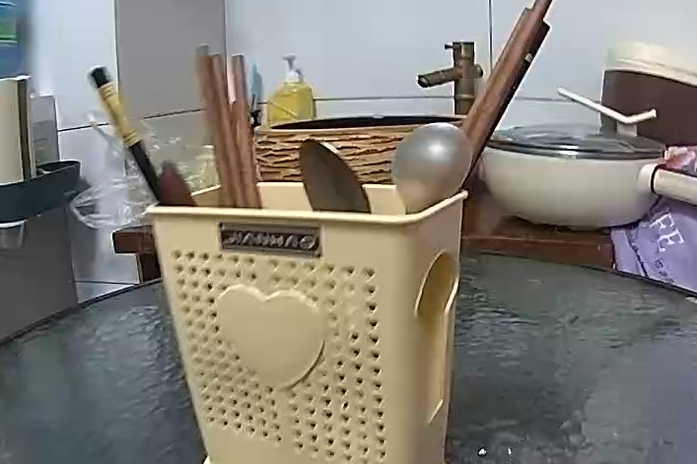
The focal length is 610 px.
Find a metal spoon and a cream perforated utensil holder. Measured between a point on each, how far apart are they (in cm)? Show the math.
Metal spoon: pixel (433, 157), depth ≈ 26.4 cm
Cream perforated utensil holder: pixel (313, 325), depth ≈ 25.7 cm
Offset in the image plane ≈ 9.1 cm
Depth offset = 26.4 - 25.7 = 0.7 cm
Straight-line distance = √(offset in the image plane² + depth offset²) = √(9.1² + 0.7²) = 9.1 cm
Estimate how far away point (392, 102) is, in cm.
122.7
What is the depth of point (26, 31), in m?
0.923
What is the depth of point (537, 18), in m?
0.252
